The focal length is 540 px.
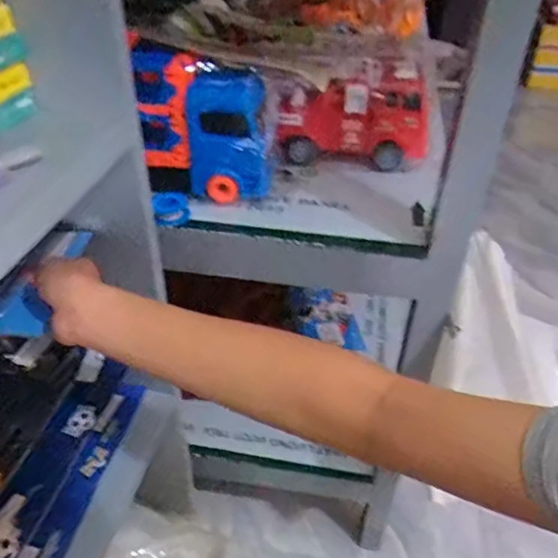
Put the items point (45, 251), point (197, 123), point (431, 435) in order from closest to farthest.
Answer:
1. point (431, 435)
2. point (45, 251)
3. point (197, 123)

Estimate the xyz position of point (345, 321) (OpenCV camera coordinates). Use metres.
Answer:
(0.127, 0.081, 1.032)

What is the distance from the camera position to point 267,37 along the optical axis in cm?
69.6

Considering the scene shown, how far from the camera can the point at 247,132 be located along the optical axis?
61.3 centimetres

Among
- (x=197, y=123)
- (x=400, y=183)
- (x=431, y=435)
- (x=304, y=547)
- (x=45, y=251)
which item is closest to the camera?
(x=431, y=435)

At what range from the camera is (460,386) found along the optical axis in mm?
628

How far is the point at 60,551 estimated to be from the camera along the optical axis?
49.7 cm

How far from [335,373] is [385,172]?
440mm

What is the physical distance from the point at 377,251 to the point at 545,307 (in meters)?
0.236

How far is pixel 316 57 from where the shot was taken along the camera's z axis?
68.7 centimetres

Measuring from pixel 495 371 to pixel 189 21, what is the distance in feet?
1.905

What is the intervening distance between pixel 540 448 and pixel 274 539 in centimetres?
86.2

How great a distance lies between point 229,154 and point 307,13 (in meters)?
0.650

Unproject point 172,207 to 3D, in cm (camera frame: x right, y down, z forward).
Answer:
(-12.5, -8.5, 63.9)

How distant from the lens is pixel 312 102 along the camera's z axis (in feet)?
2.334

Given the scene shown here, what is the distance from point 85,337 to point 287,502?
738 mm

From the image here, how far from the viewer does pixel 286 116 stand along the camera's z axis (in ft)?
2.362

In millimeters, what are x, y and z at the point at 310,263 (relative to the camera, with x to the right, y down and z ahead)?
(36, -17, 613)

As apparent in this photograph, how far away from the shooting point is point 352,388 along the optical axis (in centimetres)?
33.5

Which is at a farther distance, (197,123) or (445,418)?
(197,123)

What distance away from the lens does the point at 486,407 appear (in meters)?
0.305

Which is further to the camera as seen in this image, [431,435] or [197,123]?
[197,123]
